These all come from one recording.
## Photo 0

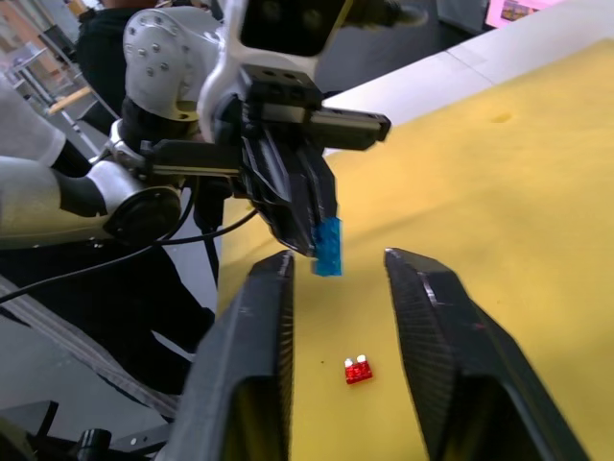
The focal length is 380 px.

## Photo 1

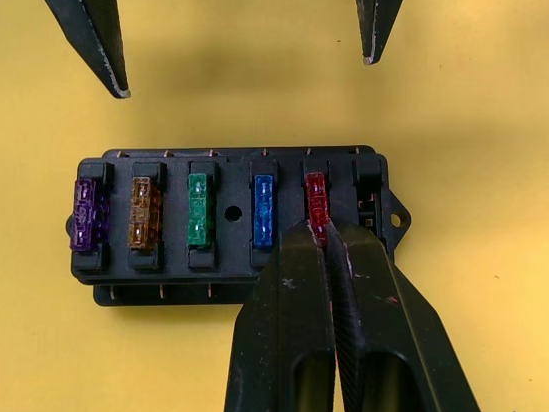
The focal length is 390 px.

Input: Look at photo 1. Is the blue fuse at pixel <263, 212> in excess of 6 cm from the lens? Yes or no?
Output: Yes.
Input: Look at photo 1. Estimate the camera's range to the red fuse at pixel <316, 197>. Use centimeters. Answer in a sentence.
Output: The range from the camera to the red fuse at pixel <316, 197> is 10.9 cm.
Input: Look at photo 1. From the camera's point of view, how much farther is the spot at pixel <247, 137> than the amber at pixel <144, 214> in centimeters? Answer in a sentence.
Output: The spot at pixel <247, 137> sits deeper in the scene than the amber at pixel <144, 214>, by 3.6 cm.
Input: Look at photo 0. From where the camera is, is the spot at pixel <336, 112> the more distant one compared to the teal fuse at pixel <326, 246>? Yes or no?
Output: Yes.
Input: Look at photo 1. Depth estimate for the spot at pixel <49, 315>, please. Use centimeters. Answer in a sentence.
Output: Seen from the camera, the spot at pixel <49, 315> lies at a depth of 13.0 cm.
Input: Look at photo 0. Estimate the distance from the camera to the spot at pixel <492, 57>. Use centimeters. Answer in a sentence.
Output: The photo places the spot at pixel <492, 57> at a depth of 60.4 cm.
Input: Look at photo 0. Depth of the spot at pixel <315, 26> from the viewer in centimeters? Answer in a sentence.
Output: The spot at pixel <315, 26> is at a depth of 16.3 cm.
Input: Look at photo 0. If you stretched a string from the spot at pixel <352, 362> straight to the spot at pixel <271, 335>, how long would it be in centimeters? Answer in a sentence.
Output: The spot at pixel <352, 362> and the spot at pixel <271, 335> sit about 21.8 cm from each other.
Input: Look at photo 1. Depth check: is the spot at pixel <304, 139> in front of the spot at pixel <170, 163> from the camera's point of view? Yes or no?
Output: No.
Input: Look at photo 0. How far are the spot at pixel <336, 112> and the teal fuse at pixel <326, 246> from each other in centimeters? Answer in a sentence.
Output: Measured in 3D, the distance from the spot at pixel <336, 112> to the teal fuse at pixel <326, 246> is 8.3 cm.
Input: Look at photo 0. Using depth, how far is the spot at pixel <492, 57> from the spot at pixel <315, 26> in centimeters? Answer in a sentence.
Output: The distance of the spot at pixel <492, 57> from the spot at pixel <315, 26> is about 56.7 cm.
